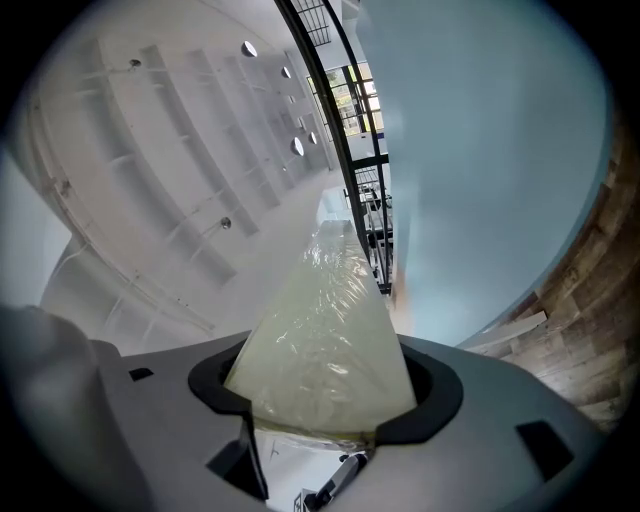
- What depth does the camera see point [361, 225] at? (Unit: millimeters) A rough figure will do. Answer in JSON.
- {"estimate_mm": 1150}
